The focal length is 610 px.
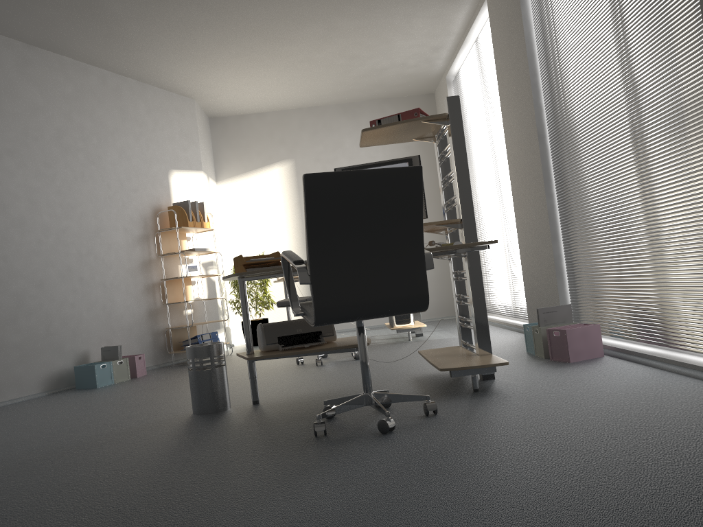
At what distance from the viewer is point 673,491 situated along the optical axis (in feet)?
4.94

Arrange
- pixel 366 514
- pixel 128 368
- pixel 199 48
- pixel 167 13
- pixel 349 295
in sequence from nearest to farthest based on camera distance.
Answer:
pixel 366 514, pixel 349 295, pixel 167 13, pixel 128 368, pixel 199 48

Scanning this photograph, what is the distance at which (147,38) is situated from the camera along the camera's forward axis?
17.8 feet

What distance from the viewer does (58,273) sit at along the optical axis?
17.2 feet

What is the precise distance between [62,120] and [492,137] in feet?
13.1

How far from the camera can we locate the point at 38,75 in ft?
17.4

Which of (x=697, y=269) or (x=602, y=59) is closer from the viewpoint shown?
(x=697, y=269)

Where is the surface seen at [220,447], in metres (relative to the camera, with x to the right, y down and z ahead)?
(-0.54, 0.76, 2.52)

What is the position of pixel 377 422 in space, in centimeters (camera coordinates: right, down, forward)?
(11, 68, 262)

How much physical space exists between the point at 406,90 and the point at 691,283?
5.55m

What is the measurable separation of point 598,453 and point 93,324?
15.7ft

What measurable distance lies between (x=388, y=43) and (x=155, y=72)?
7.88 feet

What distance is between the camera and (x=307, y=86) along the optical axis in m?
7.23

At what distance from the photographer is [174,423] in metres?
3.15

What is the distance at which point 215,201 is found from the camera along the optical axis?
779cm

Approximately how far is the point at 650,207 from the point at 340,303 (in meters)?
1.79

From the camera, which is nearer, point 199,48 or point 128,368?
point 128,368

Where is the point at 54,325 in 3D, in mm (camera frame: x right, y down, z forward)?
(-2508, 525, 5143)

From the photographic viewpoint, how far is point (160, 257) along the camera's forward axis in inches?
251

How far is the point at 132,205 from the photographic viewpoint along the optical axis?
6.11m

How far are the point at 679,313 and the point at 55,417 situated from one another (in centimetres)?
361

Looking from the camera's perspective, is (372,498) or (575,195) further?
(575,195)

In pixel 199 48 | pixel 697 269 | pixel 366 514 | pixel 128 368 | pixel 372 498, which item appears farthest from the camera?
pixel 199 48
